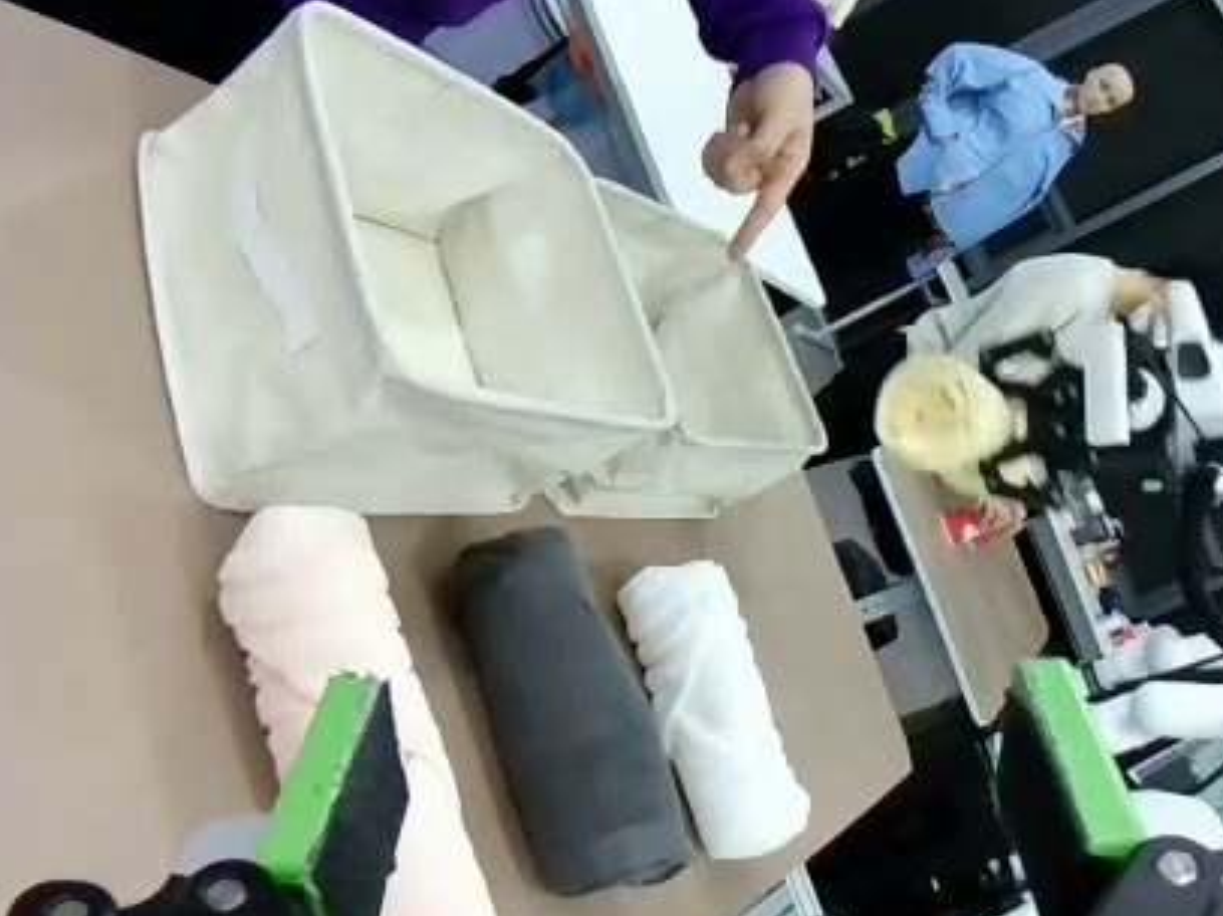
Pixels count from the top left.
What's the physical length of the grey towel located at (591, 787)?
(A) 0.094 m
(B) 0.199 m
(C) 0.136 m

B

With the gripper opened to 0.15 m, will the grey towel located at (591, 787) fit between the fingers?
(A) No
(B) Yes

B

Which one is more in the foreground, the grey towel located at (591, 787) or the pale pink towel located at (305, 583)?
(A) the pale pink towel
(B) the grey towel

A

